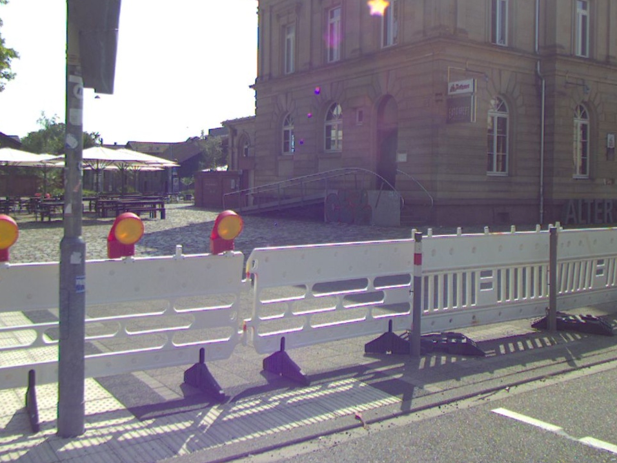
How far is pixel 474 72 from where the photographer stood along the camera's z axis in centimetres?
2124

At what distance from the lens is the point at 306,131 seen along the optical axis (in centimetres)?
2679

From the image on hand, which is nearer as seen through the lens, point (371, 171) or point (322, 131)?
point (371, 171)

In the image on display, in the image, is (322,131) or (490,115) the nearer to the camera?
(490,115)

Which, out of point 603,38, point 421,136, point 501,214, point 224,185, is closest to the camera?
point 421,136

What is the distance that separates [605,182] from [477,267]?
67.5 ft

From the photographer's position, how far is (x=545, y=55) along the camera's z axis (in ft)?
75.4

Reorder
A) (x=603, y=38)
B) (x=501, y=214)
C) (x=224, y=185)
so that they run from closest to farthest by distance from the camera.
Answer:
1. (x=501, y=214)
2. (x=603, y=38)
3. (x=224, y=185)

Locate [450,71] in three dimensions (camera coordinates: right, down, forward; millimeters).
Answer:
(4586, -4974, 20617)

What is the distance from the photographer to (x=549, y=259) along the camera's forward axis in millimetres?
7305

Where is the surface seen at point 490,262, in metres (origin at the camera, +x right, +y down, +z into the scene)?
(1.90, 0.30, 6.84)

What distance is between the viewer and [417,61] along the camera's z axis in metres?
21.2

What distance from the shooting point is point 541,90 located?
2377 cm

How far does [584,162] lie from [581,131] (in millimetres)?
1333

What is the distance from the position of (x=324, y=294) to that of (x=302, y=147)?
18637mm

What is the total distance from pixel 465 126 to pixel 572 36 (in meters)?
6.06

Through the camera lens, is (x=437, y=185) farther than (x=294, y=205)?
No

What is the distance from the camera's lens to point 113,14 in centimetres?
349

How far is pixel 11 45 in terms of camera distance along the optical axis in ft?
86.0

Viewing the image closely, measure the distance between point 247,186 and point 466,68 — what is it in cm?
1097

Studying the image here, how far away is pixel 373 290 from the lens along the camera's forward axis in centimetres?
927

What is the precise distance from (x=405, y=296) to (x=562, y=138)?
55.1 ft

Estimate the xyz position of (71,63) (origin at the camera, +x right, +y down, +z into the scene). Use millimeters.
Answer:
(-1446, -989, 3812)
